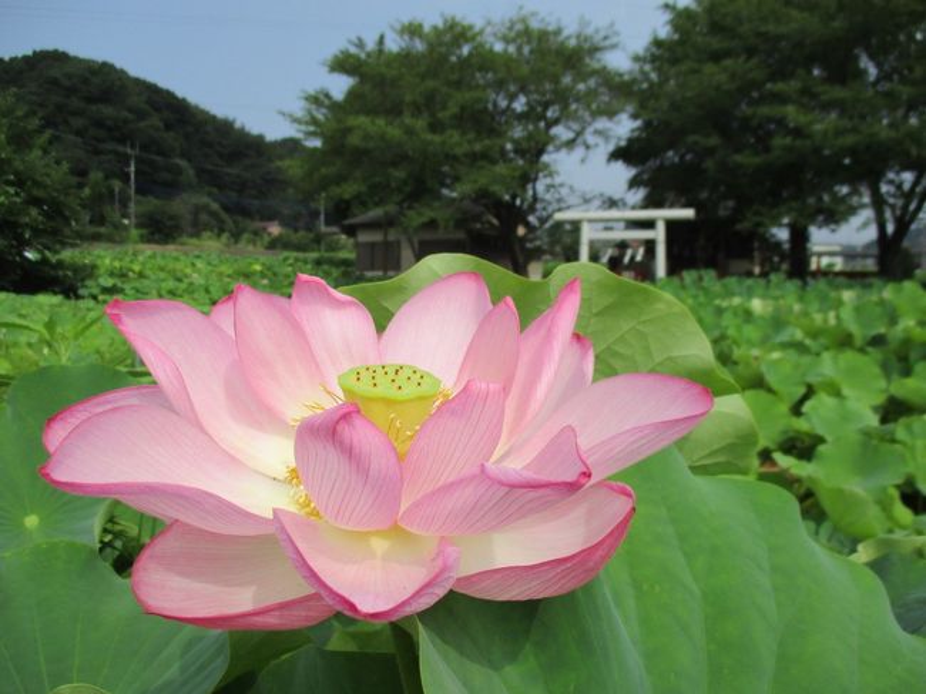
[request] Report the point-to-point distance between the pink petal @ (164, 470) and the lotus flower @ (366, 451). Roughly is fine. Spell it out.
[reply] Seventy-two millimetres
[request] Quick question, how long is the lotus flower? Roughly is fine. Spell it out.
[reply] Two hundred thirty-three millimetres
